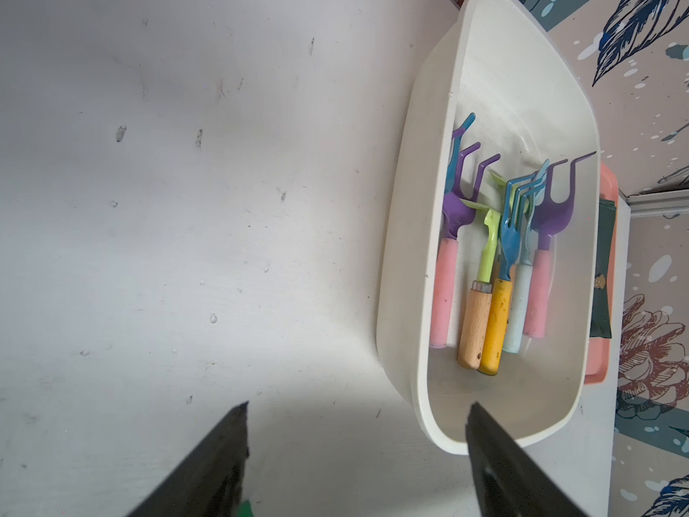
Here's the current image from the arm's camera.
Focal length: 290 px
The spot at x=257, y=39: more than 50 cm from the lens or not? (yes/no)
no

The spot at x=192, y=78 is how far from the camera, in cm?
approximately 18.8 cm

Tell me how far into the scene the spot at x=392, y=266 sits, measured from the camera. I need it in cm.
approximately 23.8 cm

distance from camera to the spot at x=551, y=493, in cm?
approximately 6.1 cm

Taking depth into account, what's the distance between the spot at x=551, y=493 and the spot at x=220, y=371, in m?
approximately 0.189 m

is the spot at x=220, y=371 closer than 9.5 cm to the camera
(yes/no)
no

